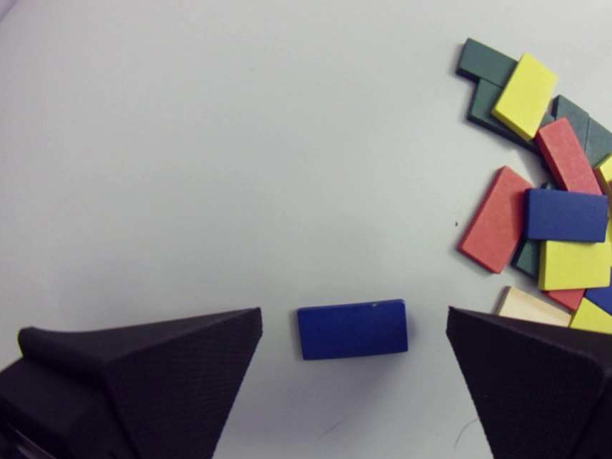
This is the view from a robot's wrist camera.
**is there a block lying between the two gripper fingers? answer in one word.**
yes

**How long is the single blue brick at x=352, y=329 please? Round it.**
Roughly 0.04 m.

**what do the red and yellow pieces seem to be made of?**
they look like they're made of painted wood.

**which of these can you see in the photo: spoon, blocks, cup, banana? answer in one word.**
blocks

